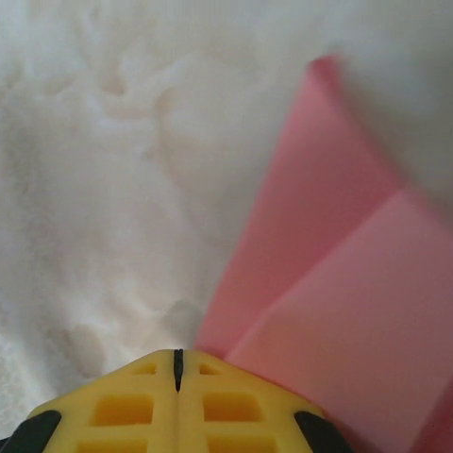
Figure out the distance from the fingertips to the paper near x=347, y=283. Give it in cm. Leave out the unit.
5.1

